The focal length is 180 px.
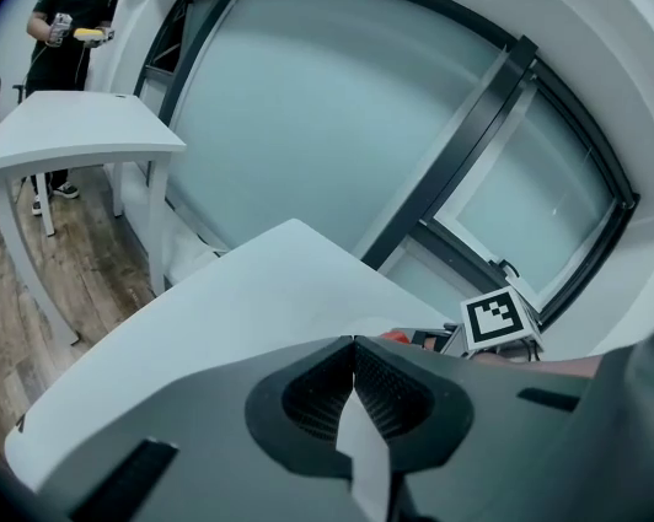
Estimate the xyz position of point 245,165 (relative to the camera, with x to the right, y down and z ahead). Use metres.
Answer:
(-0.417, -0.466, 0.825)

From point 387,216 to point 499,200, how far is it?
1.470 feet

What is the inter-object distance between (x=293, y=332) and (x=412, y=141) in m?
0.687

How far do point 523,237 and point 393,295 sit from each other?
2.097ft

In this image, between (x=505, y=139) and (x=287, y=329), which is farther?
(x=505, y=139)

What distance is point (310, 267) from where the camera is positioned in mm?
368

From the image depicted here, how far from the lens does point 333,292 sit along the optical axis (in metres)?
0.344

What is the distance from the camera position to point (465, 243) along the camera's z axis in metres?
0.587

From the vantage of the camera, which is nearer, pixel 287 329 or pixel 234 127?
pixel 287 329

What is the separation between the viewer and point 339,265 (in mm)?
424

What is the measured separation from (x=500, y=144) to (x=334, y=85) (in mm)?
674

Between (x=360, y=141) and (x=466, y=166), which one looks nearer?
(x=466, y=166)

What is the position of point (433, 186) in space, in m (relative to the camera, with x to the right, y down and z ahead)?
(0.340, -0.240, 0.506)

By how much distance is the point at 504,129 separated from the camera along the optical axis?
15.11 inches

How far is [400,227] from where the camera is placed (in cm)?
60.2

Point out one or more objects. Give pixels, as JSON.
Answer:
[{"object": "slice", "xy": [396, 337]}, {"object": "person", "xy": [79, 15]}]

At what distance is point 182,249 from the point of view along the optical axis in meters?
0.955

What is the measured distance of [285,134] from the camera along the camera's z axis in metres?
0.692
